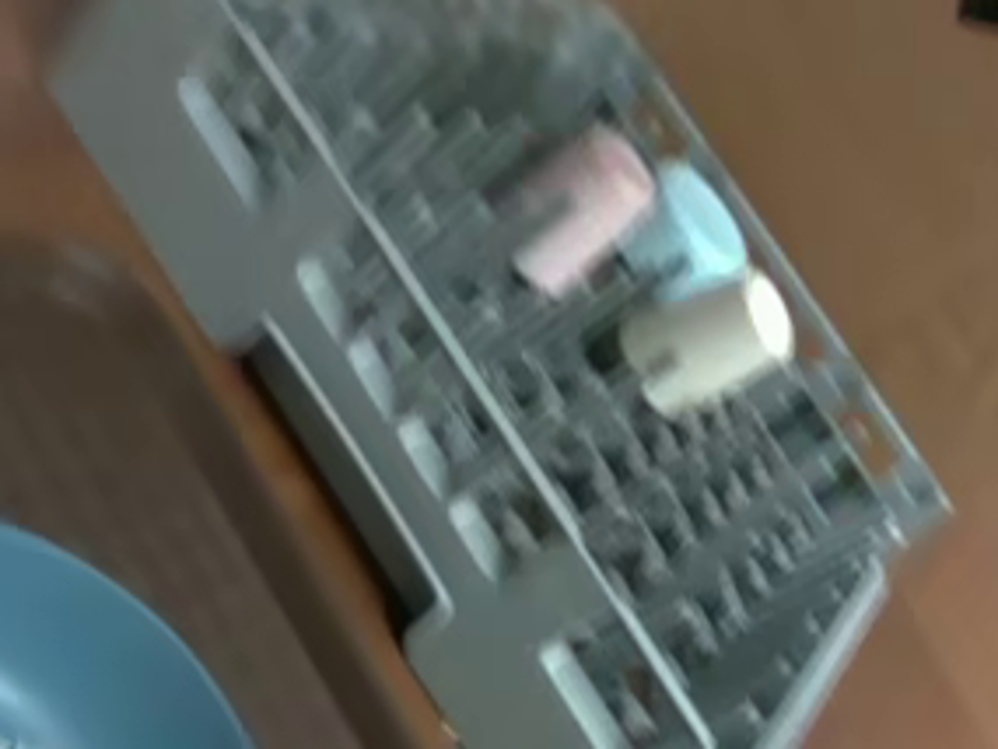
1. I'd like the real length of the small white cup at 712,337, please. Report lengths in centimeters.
About 9.9 centimeters.
